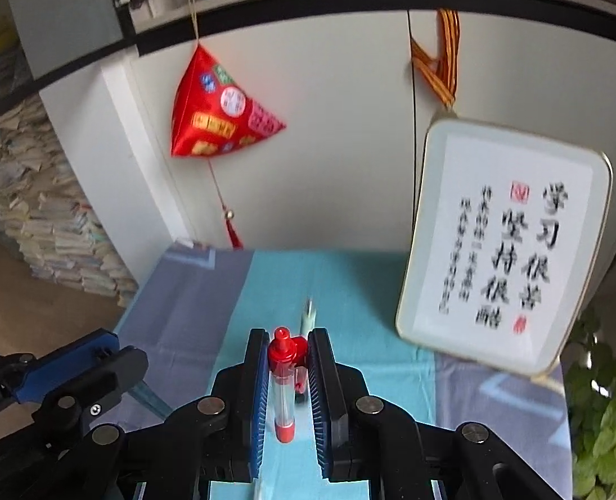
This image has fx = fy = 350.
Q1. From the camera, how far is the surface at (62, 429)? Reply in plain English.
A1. About 8.3 cm.

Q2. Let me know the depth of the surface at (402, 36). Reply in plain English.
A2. Close to 44.7 cm.

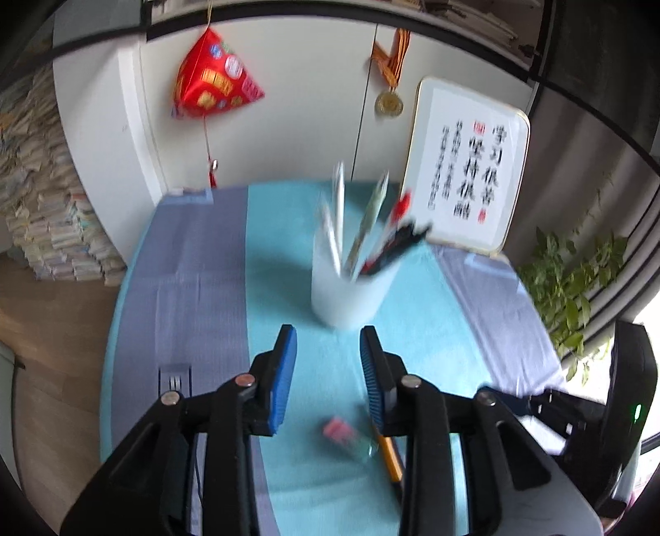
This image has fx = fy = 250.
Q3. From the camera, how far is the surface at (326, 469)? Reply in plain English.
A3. About 16.7 cm.

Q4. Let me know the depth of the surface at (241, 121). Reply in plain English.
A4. Close to 48.1 cm.

